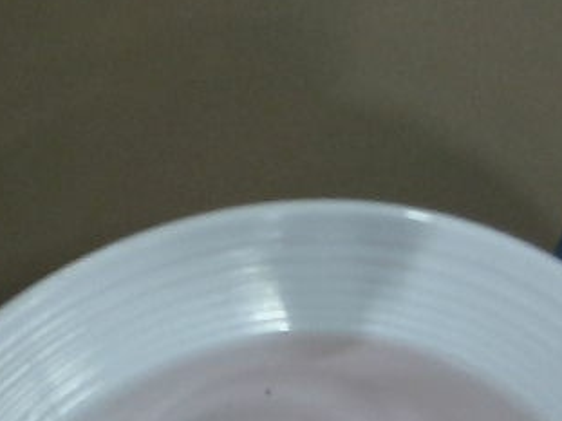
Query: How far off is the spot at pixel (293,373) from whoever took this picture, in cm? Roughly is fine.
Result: 20
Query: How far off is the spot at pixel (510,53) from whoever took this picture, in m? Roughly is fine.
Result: 0.21
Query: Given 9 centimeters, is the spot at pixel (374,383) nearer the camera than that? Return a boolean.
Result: false
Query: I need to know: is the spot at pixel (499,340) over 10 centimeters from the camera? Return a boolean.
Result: true
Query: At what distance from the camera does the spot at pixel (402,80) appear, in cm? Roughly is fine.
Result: 21
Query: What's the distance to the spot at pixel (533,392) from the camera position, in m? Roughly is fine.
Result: 0.20
